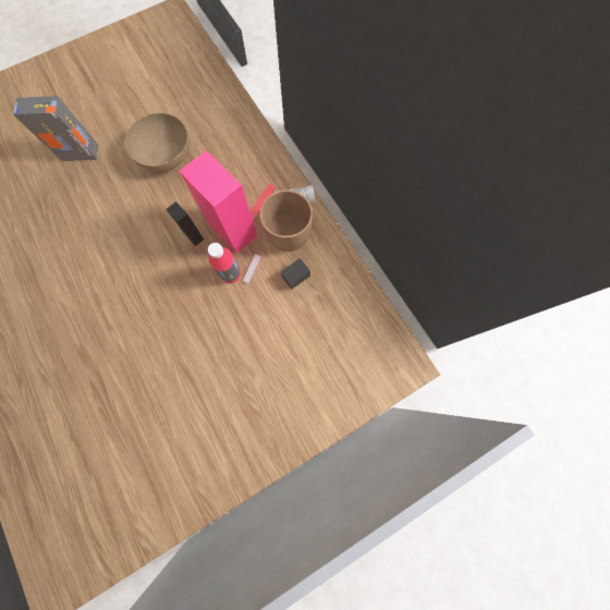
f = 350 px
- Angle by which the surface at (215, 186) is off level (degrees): 0
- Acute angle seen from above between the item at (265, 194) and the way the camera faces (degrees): 31
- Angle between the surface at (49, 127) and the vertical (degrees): 0
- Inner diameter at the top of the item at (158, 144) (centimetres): 16
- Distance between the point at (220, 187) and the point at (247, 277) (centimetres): 25
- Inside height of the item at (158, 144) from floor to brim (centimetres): 6
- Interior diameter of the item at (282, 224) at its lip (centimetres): 12
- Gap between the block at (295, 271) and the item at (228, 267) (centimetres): 11
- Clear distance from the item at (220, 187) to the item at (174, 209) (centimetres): 4
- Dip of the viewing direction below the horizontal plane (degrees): 75
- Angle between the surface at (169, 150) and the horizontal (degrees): 0
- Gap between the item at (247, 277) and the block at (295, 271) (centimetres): 7
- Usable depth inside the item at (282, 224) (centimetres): 9
